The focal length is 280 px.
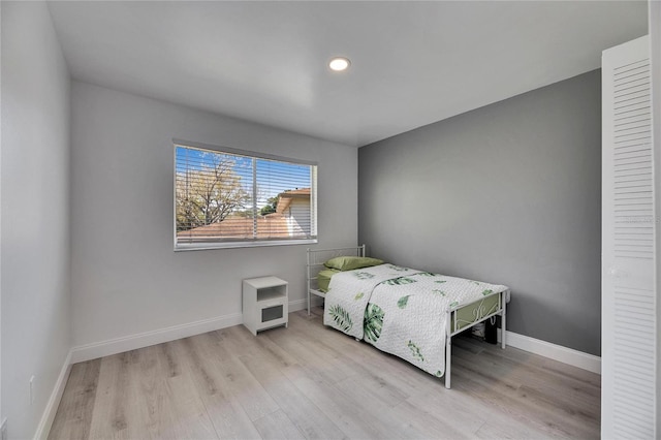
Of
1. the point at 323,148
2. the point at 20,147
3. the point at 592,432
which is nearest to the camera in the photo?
the point at 20,147

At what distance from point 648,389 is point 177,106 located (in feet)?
12.9

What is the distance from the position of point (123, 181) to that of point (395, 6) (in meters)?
2.62

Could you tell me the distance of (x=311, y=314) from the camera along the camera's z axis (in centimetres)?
360

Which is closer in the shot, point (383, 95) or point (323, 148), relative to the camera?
point (383, 95)

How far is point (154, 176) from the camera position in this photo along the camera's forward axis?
2.70 m

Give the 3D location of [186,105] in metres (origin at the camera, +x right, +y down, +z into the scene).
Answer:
(-1.48, -1.18, 2.85)

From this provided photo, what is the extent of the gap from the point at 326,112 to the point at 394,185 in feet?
4.68

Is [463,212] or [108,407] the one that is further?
[463,212]

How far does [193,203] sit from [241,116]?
1106mm

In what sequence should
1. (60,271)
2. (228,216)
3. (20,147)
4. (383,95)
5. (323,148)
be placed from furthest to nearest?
(323,148) > (228,216) > (383,95) > (60,271) > (20,147)

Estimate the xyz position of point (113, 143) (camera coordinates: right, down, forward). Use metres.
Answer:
(-1.97, -0.70, 2.51)

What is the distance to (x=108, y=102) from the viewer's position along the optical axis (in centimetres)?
248

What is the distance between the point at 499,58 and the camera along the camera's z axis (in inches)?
81.3

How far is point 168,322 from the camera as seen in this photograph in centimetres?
278

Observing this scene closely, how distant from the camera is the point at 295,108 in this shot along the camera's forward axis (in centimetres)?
294

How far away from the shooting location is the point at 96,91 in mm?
2432

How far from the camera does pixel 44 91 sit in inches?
63.1

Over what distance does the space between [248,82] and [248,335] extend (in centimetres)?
248

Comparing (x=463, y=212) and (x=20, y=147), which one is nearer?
(x=20, y=147)

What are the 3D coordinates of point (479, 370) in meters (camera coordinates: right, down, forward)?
(1.23, 1.23, 2.28)

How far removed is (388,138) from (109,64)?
3.11 meters

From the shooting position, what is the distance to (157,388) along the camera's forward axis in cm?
202
